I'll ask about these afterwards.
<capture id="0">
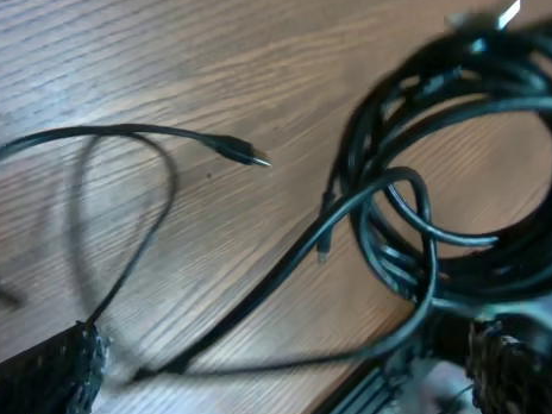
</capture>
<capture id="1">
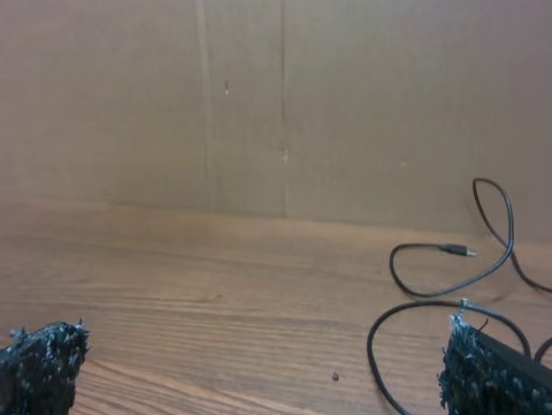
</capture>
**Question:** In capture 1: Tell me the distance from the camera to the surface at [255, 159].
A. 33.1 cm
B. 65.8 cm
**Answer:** B

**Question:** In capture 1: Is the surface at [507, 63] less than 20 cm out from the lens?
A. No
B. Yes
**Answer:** A

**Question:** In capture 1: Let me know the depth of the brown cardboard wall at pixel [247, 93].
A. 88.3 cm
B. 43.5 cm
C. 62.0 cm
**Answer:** C

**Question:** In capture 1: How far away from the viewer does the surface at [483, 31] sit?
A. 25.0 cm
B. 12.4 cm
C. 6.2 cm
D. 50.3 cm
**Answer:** D

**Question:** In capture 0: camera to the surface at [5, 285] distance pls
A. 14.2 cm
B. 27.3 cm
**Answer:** B

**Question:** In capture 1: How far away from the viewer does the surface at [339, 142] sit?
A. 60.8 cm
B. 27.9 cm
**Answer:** A

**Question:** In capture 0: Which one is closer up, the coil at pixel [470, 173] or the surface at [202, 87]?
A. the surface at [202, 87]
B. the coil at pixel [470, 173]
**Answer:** A

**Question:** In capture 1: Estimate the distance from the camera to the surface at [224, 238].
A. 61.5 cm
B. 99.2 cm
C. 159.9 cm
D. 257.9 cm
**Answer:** A

